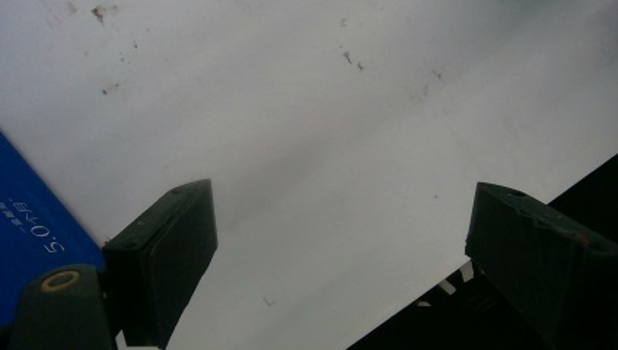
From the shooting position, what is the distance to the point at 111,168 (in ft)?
0.605

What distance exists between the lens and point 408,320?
351mm

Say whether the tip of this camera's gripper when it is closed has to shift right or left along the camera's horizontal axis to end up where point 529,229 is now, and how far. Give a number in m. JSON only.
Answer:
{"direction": "right", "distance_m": 0.041}

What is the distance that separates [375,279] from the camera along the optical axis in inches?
8.41

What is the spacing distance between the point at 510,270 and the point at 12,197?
0.207 metres

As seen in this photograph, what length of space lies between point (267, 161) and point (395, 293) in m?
0.126

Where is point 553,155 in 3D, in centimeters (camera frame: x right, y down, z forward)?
(17.3, -1.4, 22.2)

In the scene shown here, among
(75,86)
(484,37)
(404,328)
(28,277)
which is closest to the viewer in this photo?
(28,277)

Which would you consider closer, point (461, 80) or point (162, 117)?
point (162, 117)

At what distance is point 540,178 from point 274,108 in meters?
0.192

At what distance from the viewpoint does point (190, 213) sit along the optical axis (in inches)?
3.24

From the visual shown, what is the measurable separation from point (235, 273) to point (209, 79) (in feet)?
0.395

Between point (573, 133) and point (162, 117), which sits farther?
point (573, 133)

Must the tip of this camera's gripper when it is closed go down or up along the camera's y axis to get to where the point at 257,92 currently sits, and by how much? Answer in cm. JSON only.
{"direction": "up", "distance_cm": 5.7}

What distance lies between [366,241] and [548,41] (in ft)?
0.602

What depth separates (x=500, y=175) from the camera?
0.716 feet

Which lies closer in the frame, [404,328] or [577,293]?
[577,293]

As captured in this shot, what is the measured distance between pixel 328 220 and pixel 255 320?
80 mm

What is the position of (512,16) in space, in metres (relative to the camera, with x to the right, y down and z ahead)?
(0.135, -0.105, 0.208)

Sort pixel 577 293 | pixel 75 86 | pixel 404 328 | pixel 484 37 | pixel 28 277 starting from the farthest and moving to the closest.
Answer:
pixel 404 328, pixel 484 37, pixel 75 86, pixel 28 277, pixel 577 293

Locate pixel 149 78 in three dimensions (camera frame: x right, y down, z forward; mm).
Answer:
(-93, -56, 182)

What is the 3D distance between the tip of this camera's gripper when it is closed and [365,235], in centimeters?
10.5

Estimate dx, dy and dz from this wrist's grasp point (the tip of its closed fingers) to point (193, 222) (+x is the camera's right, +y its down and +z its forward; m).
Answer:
(-0.041, 0.005, -0.029)

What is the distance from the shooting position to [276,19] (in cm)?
18.8

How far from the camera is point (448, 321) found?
0.354 metres

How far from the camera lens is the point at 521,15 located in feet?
0.684

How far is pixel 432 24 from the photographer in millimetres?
201
